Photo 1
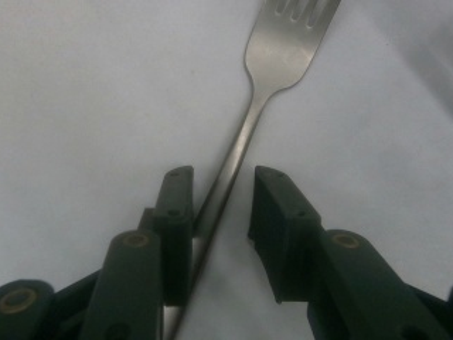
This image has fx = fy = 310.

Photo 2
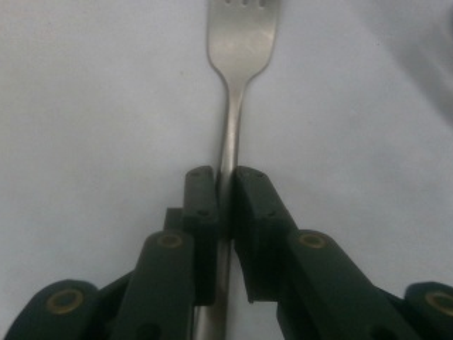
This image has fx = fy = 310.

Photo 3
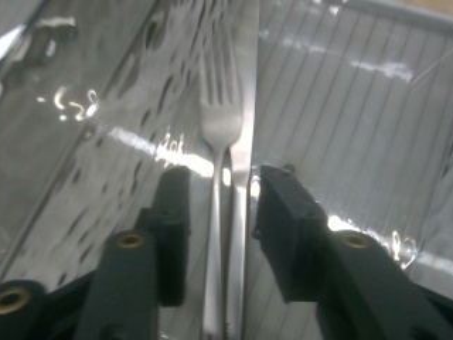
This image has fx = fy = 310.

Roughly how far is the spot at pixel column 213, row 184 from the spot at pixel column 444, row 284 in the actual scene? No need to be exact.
4 in

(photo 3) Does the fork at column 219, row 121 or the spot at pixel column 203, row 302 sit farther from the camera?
the fork at column 219, row 121

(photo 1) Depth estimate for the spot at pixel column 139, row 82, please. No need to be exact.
4 in

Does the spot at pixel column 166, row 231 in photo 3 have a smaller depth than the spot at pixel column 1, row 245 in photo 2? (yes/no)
yes

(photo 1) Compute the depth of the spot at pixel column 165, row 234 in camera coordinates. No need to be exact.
3 in

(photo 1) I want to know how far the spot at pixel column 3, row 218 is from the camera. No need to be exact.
4 in

